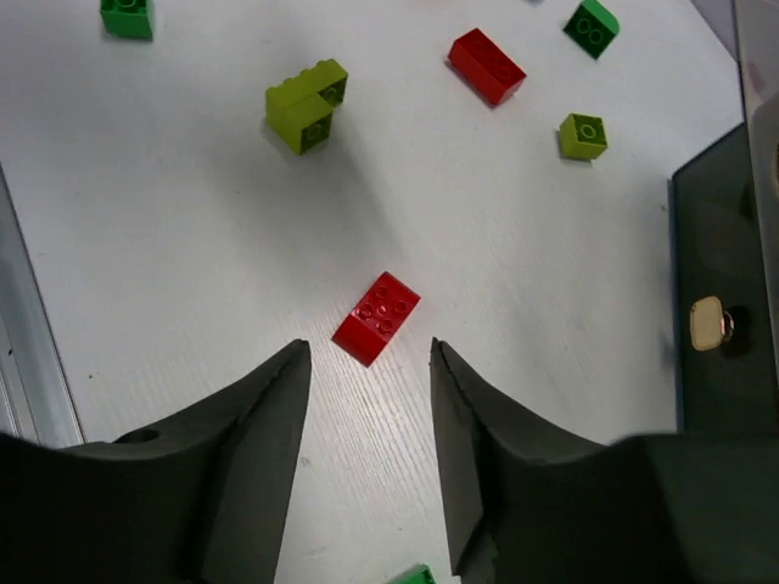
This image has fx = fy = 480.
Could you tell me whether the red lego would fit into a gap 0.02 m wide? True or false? false
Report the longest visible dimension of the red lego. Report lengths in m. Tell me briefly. I make the red lego about 0.059 m.
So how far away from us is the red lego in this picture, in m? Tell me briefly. Depth: 0.310 m.
